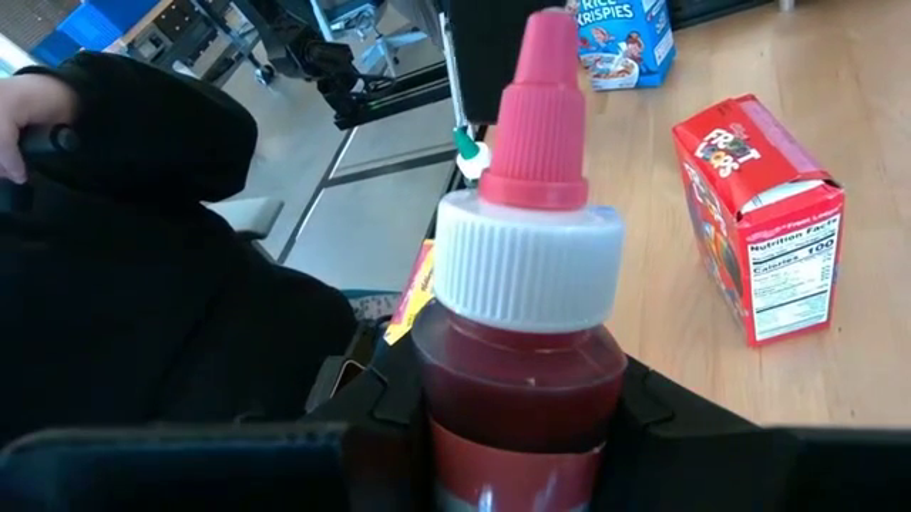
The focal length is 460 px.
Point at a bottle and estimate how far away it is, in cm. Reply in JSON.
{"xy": [523, 360], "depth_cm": 5.8}
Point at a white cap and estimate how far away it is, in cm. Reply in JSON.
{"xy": [527, 270], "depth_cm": 5.6}
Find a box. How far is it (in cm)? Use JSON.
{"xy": [763, 194], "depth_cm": 18.6}
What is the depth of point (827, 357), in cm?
24.9
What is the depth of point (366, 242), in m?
1.99
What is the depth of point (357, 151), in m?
2.54
